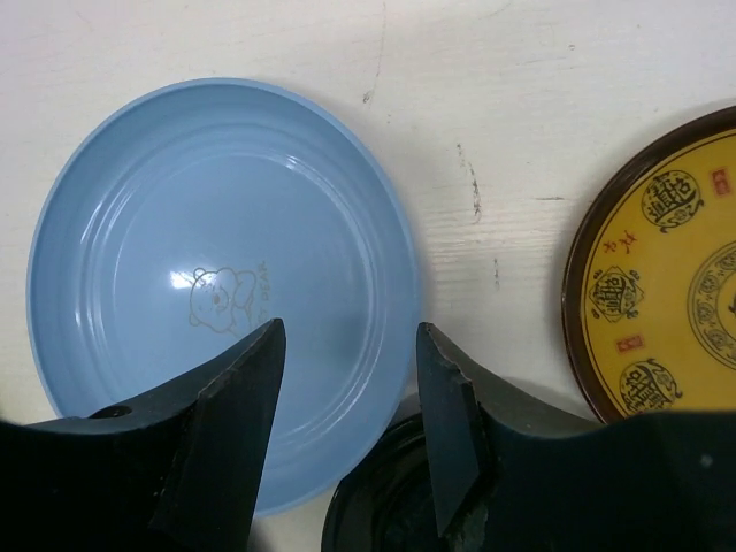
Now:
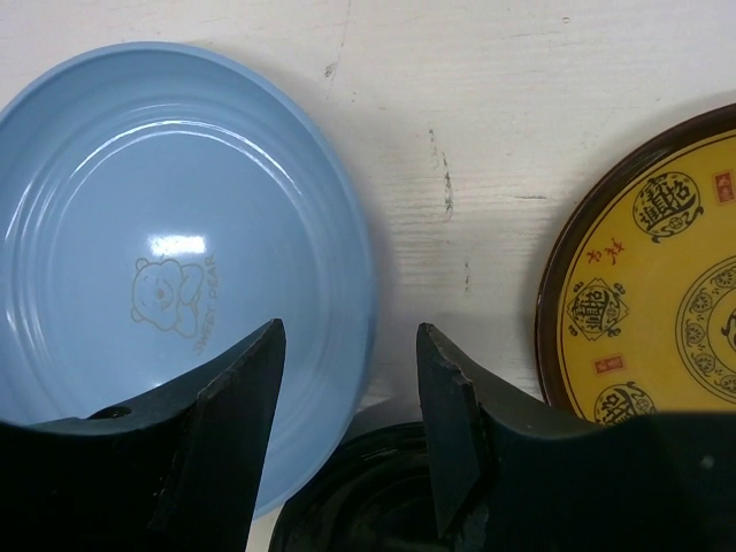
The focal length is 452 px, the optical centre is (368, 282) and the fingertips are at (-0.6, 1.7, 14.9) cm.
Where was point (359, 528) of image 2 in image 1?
[404, 510]
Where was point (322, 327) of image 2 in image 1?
[366, 325]
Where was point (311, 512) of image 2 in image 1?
[362, 491]
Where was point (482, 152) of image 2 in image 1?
[504, 161]
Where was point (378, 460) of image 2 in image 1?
[417, 444]
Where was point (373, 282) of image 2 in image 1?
[416, 279]
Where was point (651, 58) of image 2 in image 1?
[648, 76]
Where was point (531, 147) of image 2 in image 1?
[548, 156]
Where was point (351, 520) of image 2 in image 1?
[396, 502]
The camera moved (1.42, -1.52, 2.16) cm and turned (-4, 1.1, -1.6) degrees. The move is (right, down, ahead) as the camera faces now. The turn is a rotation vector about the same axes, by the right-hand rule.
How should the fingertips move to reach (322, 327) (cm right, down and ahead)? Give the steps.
Match in image 1: (366, 325)
Lens distortion: small
With the camera's turn undone = (366, 325) rotated by (4, -1.1, 1.6) degrees = (357, 293)
Parallax in x = 357 - 322 = 35 px
Pixels from centre = 357 - 368 = -11 px
Depth = (focal length * move right - pixels from centre * move ahead) / parallax = (452 * 1.42 - (-11) * 2.16) / 35 = (641.84 - (-23.76)) / 35 = 665.6 / 35 = 19.0 cm
Right of the camera = (x - centre x) * depth / focal length = (322 - 368) * 19.0 / 452 = -1.9 cm
Down from the camera = (y - centre y) * depth / focal length = (327 - 282) * 19.0 / 452 = 1.9 cm
From the fingertips = (right, down, depth) - fingertips = (-1.9, 1.9, 19.0) - (-0.6, 1.7, 14.9) = (-1.3, 0.2, 4.1) cm
If I closed now, would that point be between the fingertips? no
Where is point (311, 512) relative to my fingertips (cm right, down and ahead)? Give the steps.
Match in image 1: (362, 491)
Lens distortion: small
With the camera's turn undone = (362, 491) rotated by (4, -1.1, 1.6) degrees = (348, 454)
Parallax in y = 454 - 512 = -58 px
Pixels from centre = 454 - 282 = 172 px
Depth = (focal length * move down - pixels from centre * move ahead) / parallax = (452 * (-1.52) - 172 * 2.16) / (-58) = (-687.04 - 371.52) / (-58) = -1058.56 / (-58) = 18.3 cm
Right of the camera = (x - centre x) * depth / focal length = (311 - 368) * 18.3 / 452 = -2.3 cm
Down from the camera = (y - centre y) * depth / focal length = (512 - 282) * 18.3 / 452 = 9.3 cm
From the fingertips = (right, down, depth) - fingertips = (-2.3, 9.3, 18.3) - (-0.6, 1.7, 14.9) = (-1.7, 7.6, 3.4) cm
If I closed now, would that point be between the fingertips? no
